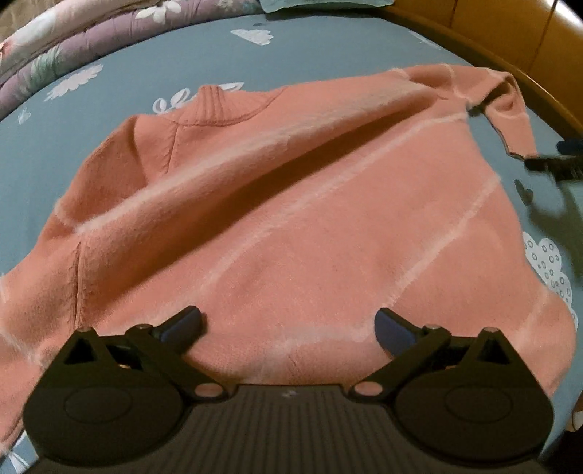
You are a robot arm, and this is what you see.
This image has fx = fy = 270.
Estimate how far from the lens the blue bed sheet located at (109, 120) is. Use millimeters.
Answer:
254 millimeters or so.
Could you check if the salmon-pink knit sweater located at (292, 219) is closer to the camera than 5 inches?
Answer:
No
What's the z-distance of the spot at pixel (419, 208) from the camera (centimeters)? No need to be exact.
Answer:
Roughly 19 centimeters from the viewpoint.
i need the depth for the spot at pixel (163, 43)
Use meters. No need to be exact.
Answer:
I'd estimate 0.42 meters.
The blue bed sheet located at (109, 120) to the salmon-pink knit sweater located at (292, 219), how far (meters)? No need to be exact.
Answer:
That's roughly 0.27 meters.
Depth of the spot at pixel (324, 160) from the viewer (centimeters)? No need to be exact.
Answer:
Maybe 21 centimeters.
